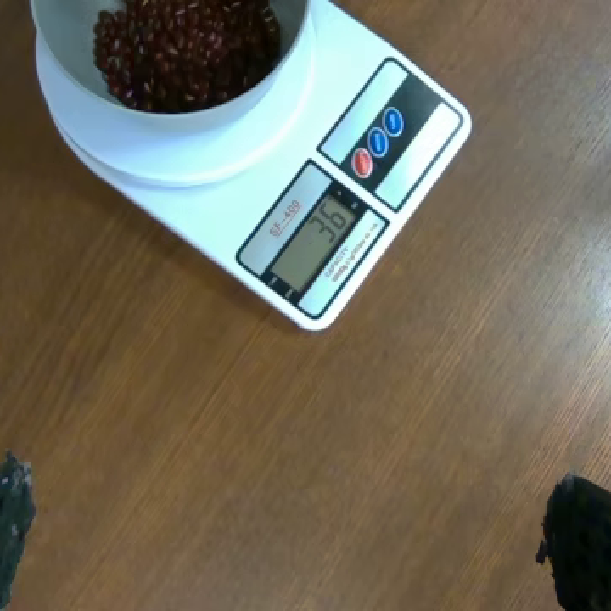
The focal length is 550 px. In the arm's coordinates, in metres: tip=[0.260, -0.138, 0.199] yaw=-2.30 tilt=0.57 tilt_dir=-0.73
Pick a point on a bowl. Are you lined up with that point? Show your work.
Bowl: pixel (72, 43)
Going straight down, the gripper lands at: (295, 411)
Offset right in the picture ~ -0.107 m
Offset up in the picture ~ 0.172 m
Picture right, in the arm's axes = (cos(yaw), sin(yaw)) = (cos(-2.30), sin(-2.30)) = (-0.666, -0.746)
Picture up, in the arm's axes = (-sin(yaw), cos(yaw)) = (0.746, -0.666)
Move = offset right * picture right + offset up * picture up = -0.107 * (-0.666, -0.746) + 0.172 * (0.746, -0.666) = (0.200, -0.035) m
Goal = tip + move = (0.260, -0.138) + (0.200, -0.035) = (0.460, -0.173) m
Length of the move = sqrt(0.200**2 + (-0.035)**2) = 0.203 m
Lined up (within 0.02 m)? 0.203 >= 0.02, so no
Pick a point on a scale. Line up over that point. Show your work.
Scale: pixel (291, 187)
Going straight down, the gripper lands at: (295, 411)
Offset right in the picture ~ -0.004 m
Offset up in the picture ~ 0.118 m
Picture right, in the arm's axes = (cos(yaw), sin(yaw)) = (cos(-2.30), sin(-2.30)) = (-0.666, -0.746)
Picture up, in the arm's axes = (-sin(yaw), cos(yaw)) = (0.746, -0.666)
Move = offset right * picture right + offset up * picture up = -0.004 * (-0.666, -0.746) + 0.118 * (0.746, -0.666) = (0.091, -0.076) m
Goal = tip + move = (0.260, -0.138) + (0.091, -0.076) = (0.351, -0.214) m
Length of the move = sqrt(0.091**2 + (-0.076)**2) = 0.119 m
Lined up already (within 0.02 m)? 0.119 >= 0.02, so no
